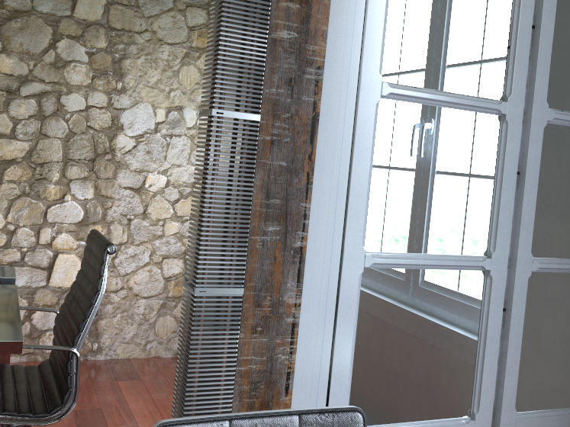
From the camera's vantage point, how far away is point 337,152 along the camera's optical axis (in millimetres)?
1634

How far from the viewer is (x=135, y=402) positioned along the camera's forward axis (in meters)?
3.78

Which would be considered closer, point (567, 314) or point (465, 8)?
point (465, 8)

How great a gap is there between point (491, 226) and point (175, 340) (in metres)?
3.17

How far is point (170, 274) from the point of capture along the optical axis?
4.56 meters

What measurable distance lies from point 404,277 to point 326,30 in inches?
26.1

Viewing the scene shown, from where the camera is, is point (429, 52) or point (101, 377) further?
point (101, 377)

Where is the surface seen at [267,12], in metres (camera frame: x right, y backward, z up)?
(-0.04, -1.50, 0.45)

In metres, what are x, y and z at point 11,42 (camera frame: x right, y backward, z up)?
(-1.62, -4.02, 1.02)

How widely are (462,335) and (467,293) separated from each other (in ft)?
0.37

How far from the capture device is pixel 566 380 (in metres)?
2.03

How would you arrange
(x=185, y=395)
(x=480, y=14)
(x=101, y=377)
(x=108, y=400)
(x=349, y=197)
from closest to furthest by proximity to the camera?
(x=185, y=395), (x=349, y=197), (x=480, y=14), (x=108, y=400), (x=101, y=377)

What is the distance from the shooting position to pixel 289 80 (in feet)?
5.11

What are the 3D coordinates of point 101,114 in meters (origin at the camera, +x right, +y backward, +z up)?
(-1.16, -4.27, 0.62)

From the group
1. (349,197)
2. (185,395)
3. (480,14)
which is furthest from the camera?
(480,14)

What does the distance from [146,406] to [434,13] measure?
2783 mm

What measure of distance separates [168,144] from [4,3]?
1.27m

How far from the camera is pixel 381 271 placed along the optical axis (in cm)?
174

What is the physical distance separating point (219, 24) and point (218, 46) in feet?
0.16

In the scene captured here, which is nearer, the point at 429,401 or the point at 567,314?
the point at 429,401

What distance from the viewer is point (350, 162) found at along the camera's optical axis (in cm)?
165

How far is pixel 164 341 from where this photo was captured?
4600 mm

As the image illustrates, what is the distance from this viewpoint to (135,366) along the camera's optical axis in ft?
14.3
